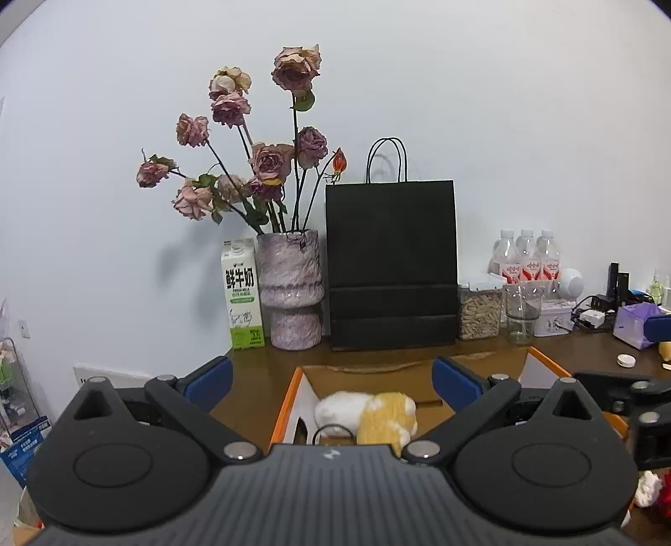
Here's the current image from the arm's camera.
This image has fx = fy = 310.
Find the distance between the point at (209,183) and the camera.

Maybe 21.6 inches.

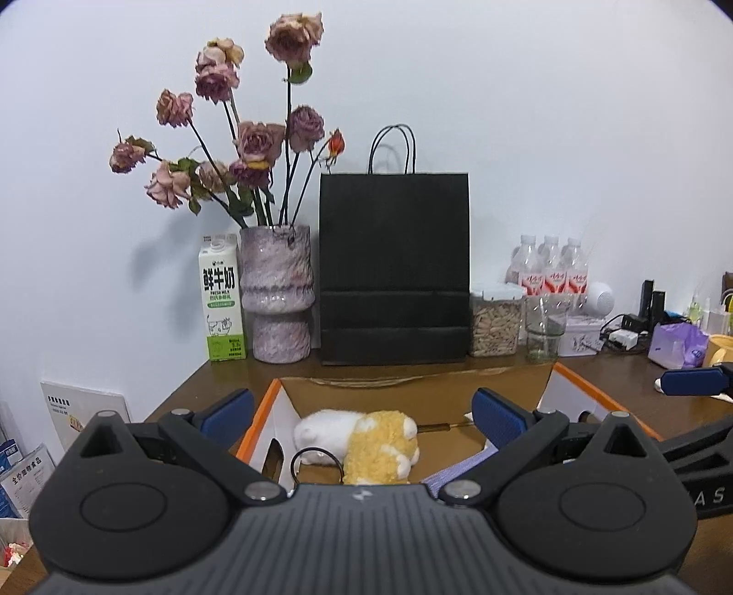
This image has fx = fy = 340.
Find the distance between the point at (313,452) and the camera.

Maybe 10.6 inches.

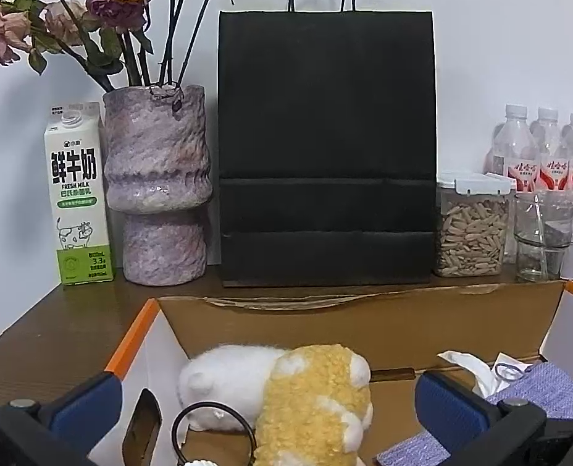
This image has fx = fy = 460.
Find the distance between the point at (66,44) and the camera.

Maybe 19.0 inches.

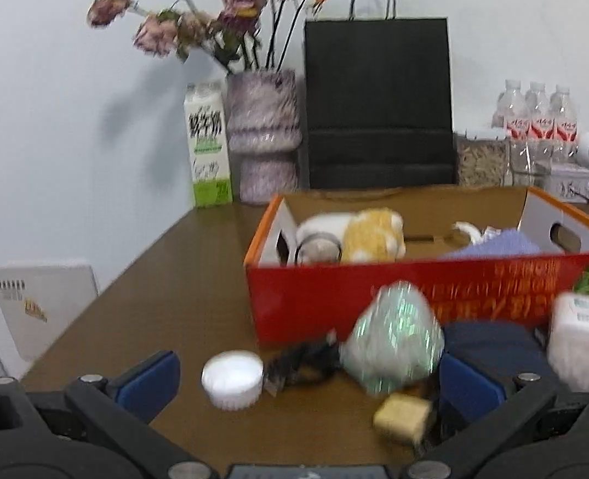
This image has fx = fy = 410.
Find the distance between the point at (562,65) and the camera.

Maybe 27.0 inches.

